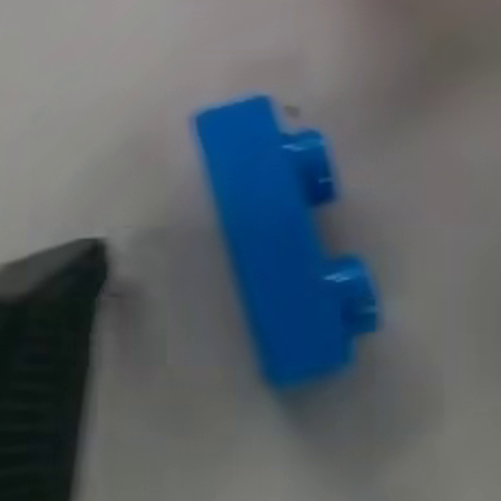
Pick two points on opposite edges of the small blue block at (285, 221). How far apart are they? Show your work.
Real size ≈ 3.2 cm
Edge pixels: (250, 98), (330, 373)
Size in pixels = √((330 - 250)² + (373 - 98)²) = 286 px
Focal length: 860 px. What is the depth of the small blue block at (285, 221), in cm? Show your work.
Depth = focal length · real size / size in pixels = 860 · 3.2 / 286 = 9.6 cm
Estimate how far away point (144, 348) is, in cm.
10.2
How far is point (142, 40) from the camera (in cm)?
11.4
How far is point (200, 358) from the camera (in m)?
0.102
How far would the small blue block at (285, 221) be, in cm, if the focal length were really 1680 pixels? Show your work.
Depth = focal length · real size / size in pixels = 1680 · 3.2 / 286 = 18.8 cm
